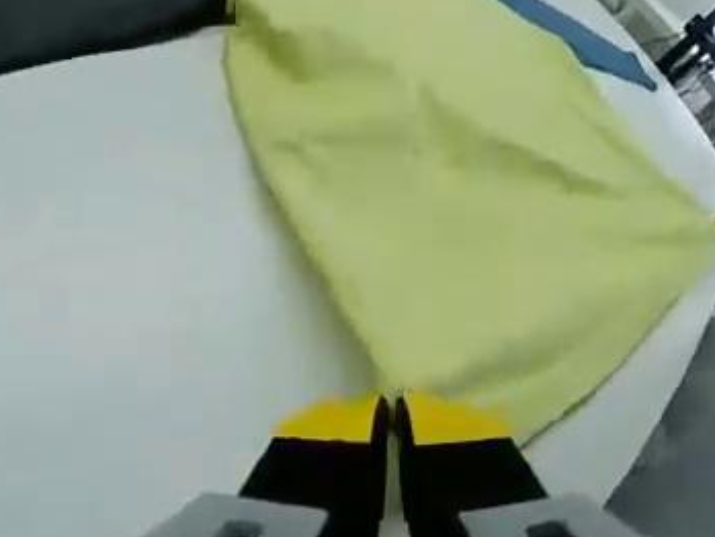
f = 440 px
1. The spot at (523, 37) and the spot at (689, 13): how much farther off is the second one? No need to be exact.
2639 mm
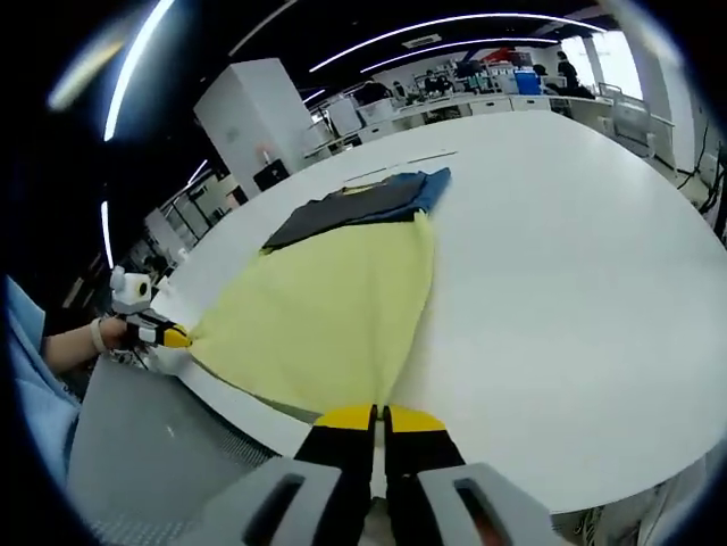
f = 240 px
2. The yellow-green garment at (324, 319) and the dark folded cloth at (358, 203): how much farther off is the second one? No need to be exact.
172 mm
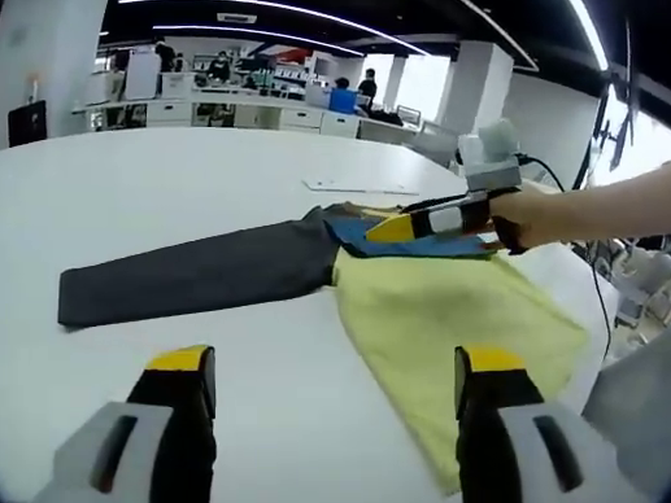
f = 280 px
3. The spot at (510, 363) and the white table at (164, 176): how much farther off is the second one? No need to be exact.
361 mm
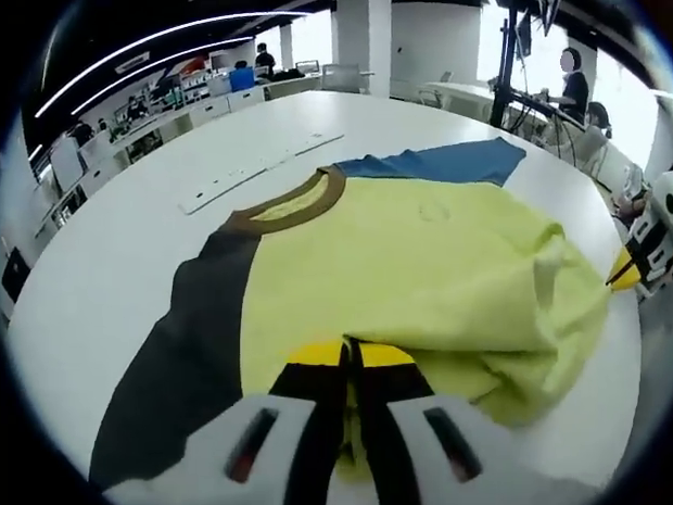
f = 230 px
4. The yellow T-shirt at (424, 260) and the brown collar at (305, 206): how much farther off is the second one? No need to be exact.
50 mm
